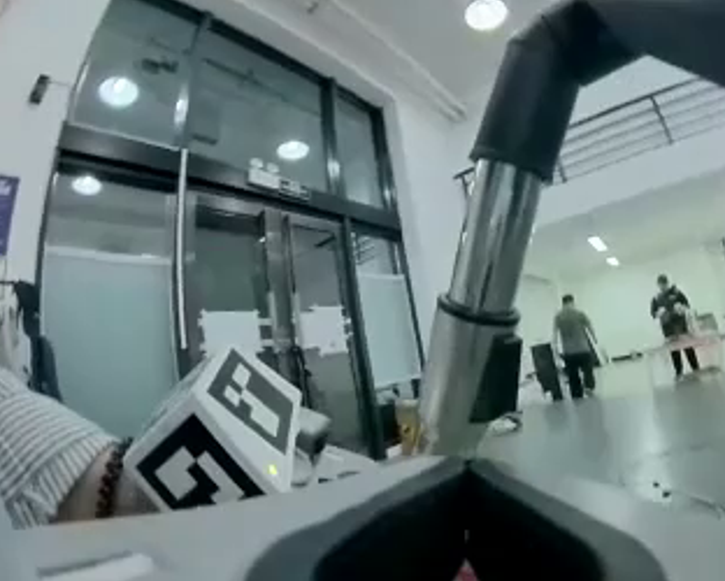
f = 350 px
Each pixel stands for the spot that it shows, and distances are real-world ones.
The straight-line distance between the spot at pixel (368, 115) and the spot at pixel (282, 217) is 253.2 centimetres.
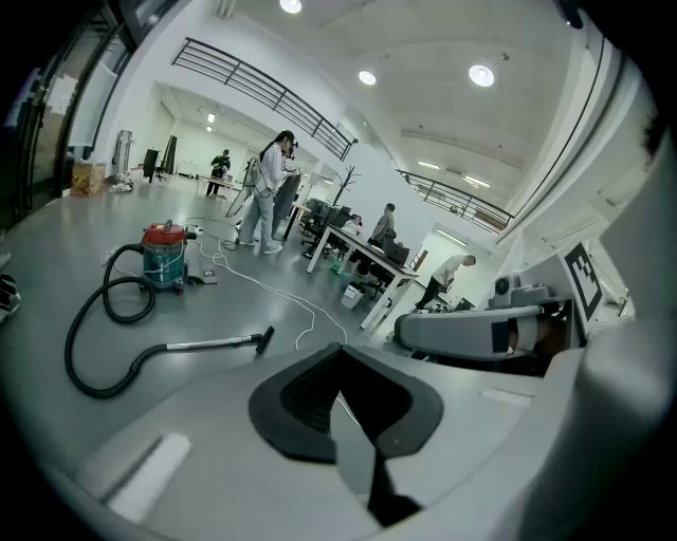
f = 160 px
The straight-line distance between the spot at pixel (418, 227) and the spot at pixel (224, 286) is 421.3 centimetres.
